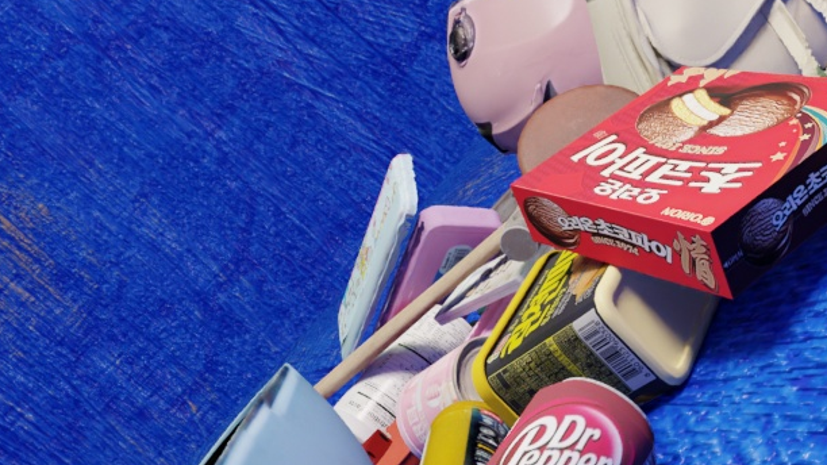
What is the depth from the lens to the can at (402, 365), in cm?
100.3
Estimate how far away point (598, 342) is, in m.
0.64
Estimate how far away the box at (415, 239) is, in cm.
107.2
